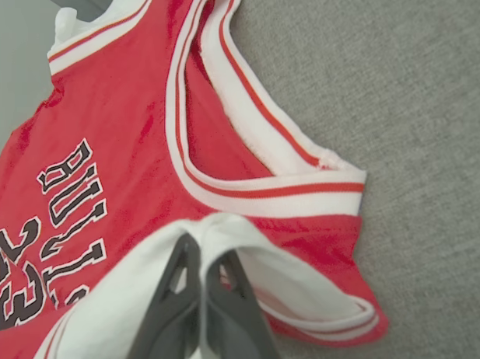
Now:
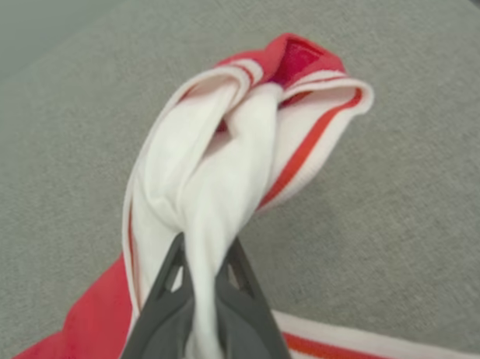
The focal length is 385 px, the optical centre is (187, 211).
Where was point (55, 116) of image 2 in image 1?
out of view
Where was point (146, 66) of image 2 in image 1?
out of view
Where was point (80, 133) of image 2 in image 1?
out of view
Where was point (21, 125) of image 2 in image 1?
out of view
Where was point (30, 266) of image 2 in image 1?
[372, 34]
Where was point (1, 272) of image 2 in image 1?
[317, 57]
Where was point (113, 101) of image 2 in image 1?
out of view
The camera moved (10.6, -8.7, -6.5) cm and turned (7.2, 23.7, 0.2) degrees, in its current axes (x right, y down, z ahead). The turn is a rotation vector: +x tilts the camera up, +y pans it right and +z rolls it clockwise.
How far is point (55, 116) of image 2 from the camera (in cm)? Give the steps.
Same point in image 1: out of view, so can't triangulate
Depth ≈ 29.5 cm
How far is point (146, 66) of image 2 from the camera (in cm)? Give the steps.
Same point in image 1: out of view, so can't triangulate
Depth ≈ 28.6 cm
